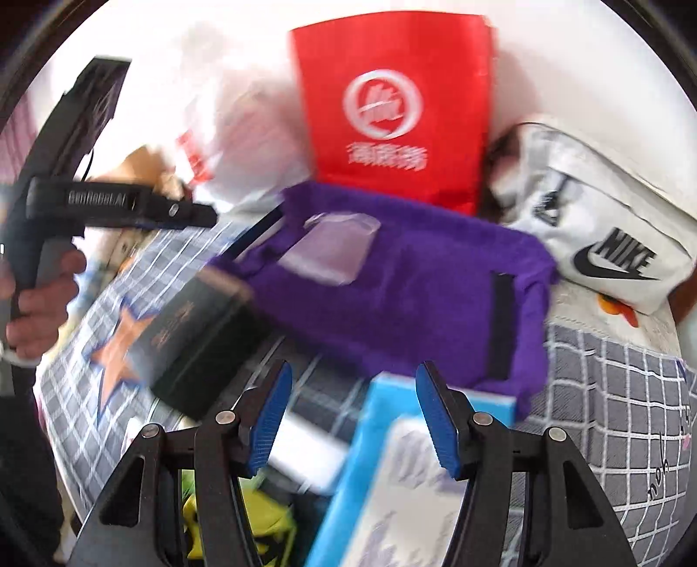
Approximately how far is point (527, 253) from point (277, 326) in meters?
0.271

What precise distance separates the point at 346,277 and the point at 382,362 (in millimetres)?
118

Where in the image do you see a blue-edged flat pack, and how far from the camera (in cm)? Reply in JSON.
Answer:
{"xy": [392, 471], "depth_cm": 11.7}

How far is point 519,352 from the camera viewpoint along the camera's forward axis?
7.57 inches

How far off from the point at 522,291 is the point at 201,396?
0.314 metres

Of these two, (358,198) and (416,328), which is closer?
(416,328)

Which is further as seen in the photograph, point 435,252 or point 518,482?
point 435,252

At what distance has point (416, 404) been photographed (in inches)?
5.48

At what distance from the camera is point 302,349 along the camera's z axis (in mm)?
234

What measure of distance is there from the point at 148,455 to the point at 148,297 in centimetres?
34.8

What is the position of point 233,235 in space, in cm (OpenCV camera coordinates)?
(-17.8, -9.1, 36.2)

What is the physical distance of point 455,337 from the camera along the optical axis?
0.738 ft

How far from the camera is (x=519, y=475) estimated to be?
0.141 meters

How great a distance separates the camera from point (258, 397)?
0.084m

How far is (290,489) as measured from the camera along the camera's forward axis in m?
0.157

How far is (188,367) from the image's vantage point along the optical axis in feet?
0.558

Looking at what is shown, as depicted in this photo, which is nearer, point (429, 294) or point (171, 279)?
point (429, 294)

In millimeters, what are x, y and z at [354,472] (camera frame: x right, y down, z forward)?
(0, 92, 119)
